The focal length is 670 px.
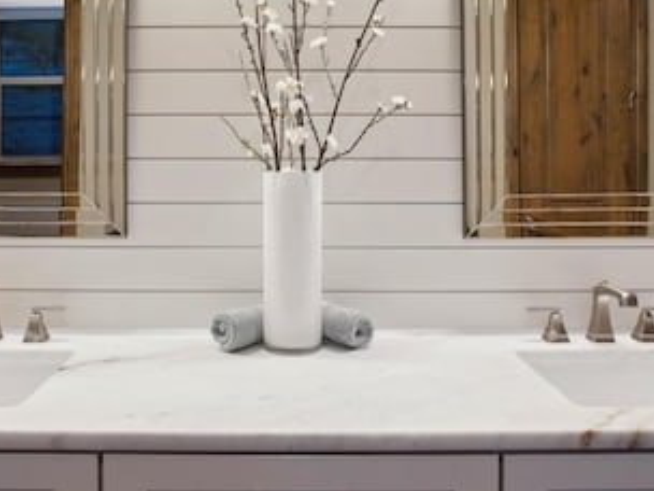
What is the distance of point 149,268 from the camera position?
5.04 ft

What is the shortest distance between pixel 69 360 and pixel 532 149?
110cm

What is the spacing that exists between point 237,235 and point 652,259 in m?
0.95

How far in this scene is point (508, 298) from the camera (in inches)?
62.2

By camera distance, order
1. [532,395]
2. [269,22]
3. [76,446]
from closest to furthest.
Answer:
[76,446] → [532,395] → [269,22]

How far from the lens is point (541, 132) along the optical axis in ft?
4.98

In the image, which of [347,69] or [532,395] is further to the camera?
[347,69]

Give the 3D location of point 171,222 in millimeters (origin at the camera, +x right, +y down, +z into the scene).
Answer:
(-361, -55, 1527)

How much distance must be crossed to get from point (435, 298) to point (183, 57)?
0.80m

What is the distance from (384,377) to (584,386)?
1.57 ft

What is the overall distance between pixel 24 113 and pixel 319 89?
0.67 metres

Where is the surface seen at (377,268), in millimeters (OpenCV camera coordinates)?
(113, 46, 1559)

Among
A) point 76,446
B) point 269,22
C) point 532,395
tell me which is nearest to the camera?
point 76,446

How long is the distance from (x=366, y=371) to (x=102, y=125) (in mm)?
791

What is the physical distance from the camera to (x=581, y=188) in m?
1.55

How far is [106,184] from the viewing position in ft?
4.89

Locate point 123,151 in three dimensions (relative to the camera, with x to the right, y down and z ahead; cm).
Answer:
(-46, -21, 148)

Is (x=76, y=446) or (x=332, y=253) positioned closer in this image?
(x=76, y=446)

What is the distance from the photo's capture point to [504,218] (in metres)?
1.54

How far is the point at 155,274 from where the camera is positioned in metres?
1.54

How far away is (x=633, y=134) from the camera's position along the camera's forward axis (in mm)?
1530

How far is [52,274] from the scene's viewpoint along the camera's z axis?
1524mm

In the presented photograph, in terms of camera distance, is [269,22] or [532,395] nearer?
[532,395]
